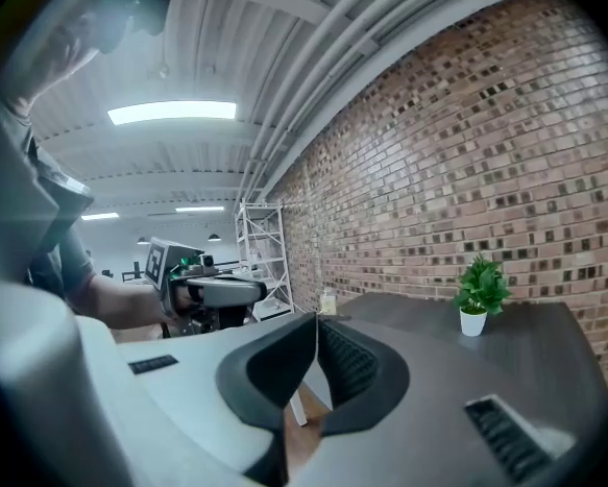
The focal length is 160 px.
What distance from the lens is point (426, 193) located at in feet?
2.27

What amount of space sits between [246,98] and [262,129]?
474mm

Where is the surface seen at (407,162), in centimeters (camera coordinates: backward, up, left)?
(-75.1, 48.4, -61.2)

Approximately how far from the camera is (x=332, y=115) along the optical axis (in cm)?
122.7

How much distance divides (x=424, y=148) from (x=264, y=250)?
3259mm

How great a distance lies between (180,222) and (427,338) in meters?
5.61

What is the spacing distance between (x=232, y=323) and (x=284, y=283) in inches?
92.55

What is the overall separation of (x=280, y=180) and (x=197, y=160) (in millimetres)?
1649

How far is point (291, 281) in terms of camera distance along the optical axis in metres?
2.46

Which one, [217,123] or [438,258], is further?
[217,123]

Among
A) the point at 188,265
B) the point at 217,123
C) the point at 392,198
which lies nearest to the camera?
the point at 188,265

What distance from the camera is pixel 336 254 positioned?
1.44 m

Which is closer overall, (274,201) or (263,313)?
(263,313)

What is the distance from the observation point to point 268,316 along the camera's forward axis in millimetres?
2243

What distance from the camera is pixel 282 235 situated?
248.1 centimetres

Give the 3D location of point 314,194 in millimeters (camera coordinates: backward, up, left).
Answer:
(-1660, 537, -111)

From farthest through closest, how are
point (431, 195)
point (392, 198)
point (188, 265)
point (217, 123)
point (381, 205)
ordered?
1. point (217, 123)
2. point (381, 205)
3. point (392, 198)
4. point (431, 195)
5. point (188, 265)

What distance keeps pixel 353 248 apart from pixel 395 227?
42.4cm

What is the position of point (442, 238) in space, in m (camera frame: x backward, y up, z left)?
(-0.645, 0.019, -0.723)

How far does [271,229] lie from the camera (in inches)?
118.11

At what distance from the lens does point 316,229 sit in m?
1.70

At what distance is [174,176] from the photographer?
8.379 ft

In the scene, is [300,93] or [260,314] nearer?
[300,93]
